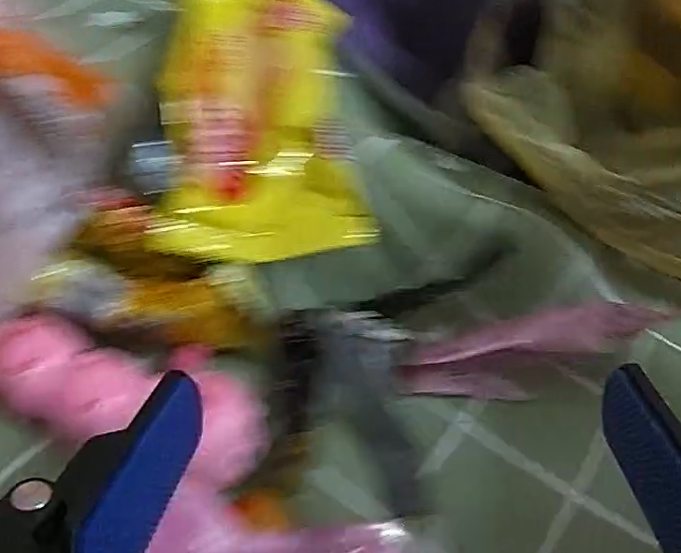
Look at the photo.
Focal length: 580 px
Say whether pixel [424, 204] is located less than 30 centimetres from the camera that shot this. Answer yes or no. yes
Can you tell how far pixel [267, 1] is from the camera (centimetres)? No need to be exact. about 21 centimetres
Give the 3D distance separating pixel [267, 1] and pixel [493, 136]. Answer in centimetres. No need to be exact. about 11 centimetres
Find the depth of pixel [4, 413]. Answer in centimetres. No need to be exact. about 16 centimetres
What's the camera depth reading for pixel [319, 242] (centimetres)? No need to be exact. about 19 centimetres
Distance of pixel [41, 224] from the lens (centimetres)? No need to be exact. about 15 centimetres
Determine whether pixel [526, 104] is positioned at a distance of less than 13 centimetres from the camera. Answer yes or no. no
